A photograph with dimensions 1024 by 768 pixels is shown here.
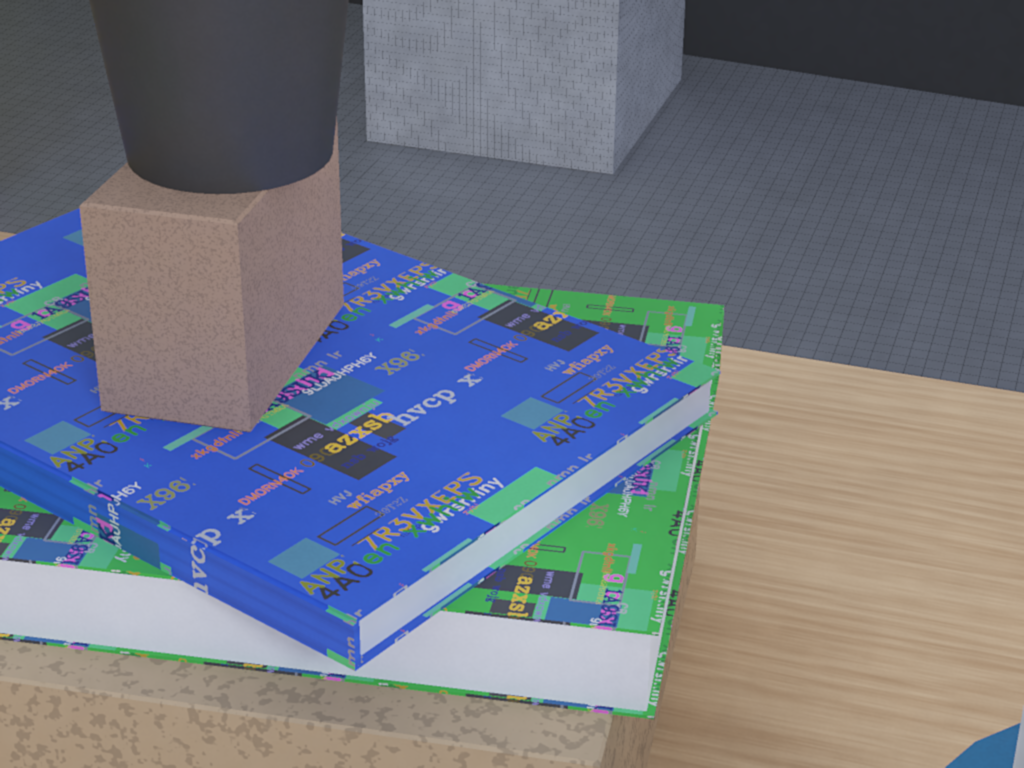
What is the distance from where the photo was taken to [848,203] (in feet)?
10.303

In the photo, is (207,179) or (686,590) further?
(686,590)

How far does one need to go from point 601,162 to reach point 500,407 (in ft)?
8.947

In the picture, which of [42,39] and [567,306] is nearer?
[567,306]

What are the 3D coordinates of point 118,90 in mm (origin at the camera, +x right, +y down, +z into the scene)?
(-97, -72, 490)

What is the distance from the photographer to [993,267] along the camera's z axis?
9.656ft

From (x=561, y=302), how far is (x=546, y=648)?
162mm

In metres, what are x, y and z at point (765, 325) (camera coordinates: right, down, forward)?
(0.353, -0.081, 2.776)

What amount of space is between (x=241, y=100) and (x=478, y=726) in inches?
6.28

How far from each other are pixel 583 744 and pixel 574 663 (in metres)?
0.019

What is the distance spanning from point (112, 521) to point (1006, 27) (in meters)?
3.190

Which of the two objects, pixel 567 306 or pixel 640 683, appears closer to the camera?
pixel 640 683

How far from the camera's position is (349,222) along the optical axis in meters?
3.062

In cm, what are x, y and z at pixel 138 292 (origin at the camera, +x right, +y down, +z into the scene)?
(-9.3, -2.3, 49.6)

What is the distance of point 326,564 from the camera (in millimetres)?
458

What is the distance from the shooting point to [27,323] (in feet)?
1.840

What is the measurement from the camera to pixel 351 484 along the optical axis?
0.488 m

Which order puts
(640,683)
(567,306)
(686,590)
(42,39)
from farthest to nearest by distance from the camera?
(42,39), (686,590), (567,306), (640,683)

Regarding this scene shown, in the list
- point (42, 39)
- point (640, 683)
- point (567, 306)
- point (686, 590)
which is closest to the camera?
point (640, 683)

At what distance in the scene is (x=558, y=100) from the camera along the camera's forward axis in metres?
3.193

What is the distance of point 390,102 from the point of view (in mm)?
3290

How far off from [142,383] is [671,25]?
3.037m

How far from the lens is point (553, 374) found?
0.538 metres
